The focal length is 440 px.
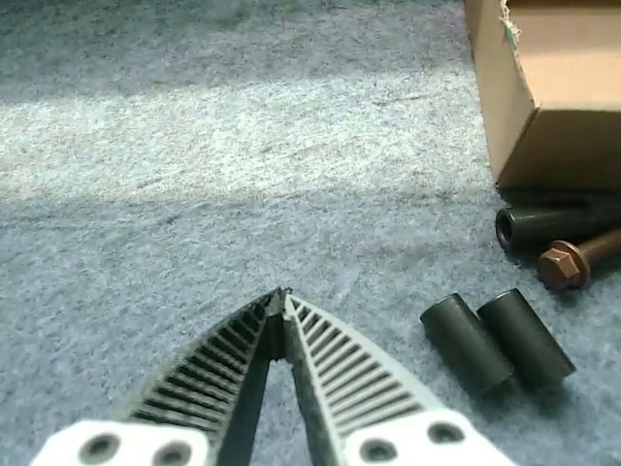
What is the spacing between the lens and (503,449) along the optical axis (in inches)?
6.09

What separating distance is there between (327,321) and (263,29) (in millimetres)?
222

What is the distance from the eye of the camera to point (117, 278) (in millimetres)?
198

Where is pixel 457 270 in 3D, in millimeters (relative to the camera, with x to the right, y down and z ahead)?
(63, 16, 188)

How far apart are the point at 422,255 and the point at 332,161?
0.066 metres

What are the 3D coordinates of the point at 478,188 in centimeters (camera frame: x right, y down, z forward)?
(7.9, -2.1, 20.7)

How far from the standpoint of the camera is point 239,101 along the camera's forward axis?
24.6 centimetres

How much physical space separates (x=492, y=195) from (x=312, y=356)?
0.457ft

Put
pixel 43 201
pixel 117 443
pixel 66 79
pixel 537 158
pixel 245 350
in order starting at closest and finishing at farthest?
pixel 117 443
pixel 245 350
pixel 537 158
pixel 43 201
pixel 66 79

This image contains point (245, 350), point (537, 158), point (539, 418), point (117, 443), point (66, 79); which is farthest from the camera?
point (66, 79)

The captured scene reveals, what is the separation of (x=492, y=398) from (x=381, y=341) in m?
0.045

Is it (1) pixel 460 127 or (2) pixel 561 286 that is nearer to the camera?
(2) pixel 561 286

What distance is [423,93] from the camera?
0.238 meters

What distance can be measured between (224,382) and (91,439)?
2.7 centimetres

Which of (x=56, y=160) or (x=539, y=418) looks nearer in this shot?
(x=539, y=418)

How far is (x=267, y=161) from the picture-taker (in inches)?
8.80

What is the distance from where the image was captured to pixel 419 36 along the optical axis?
261 mm

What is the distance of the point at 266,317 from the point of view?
0.391ft

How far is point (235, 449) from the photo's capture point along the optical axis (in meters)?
0.085

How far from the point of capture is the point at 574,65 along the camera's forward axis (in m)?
0.237

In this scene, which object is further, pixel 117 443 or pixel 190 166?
pixel 190 166

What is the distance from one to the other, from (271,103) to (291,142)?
31mm

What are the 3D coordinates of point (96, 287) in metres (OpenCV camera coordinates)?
(-0.096, 0.024, 0.196)
